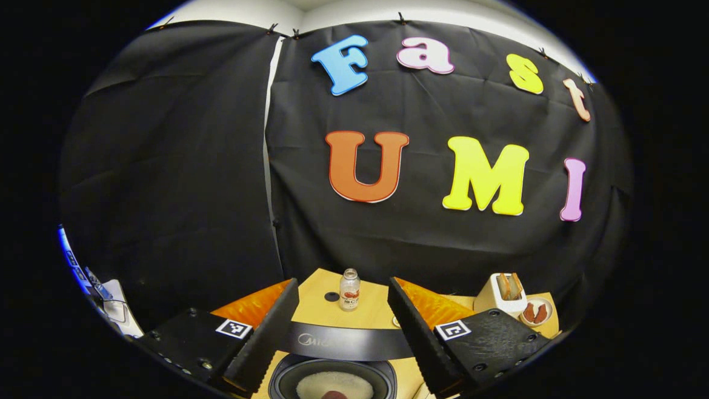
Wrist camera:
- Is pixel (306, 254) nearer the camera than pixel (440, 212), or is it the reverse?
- Pixel (440, 212) is nearer.
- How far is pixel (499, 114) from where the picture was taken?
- It's about 48.5 centimetres away.
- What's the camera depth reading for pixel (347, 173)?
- The camera is 70.9 centimetres from pixel (347, 173).
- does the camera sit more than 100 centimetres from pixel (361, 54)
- No
